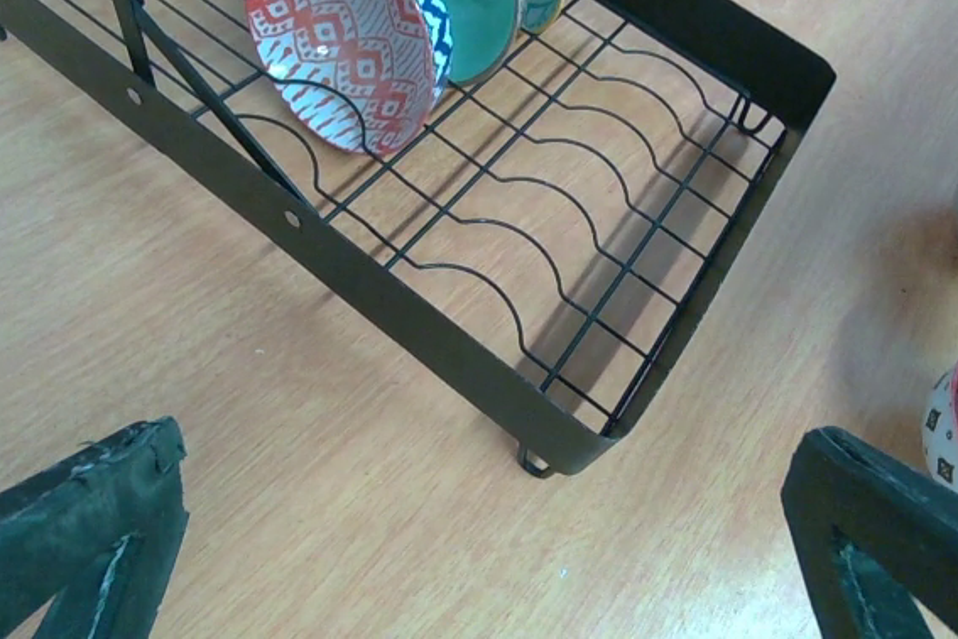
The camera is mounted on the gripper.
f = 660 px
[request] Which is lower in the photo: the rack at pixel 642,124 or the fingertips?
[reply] The fingertips are lower in the photo.
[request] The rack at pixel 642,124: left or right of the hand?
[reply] Pretty sure it's right.
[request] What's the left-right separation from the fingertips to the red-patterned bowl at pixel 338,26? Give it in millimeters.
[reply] It comes to 79 millimeters to the left.
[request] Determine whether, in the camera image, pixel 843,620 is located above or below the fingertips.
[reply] Pixel 843,620 appears below the fingertips in the camera image.
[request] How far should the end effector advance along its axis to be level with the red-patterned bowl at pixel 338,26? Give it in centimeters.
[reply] Close to 28.3 centimeters.
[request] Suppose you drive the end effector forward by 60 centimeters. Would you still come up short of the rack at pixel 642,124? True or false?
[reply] false
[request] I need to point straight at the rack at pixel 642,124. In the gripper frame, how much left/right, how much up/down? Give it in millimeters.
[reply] Shift 96 millimeters to the right and 51 millimeters down.
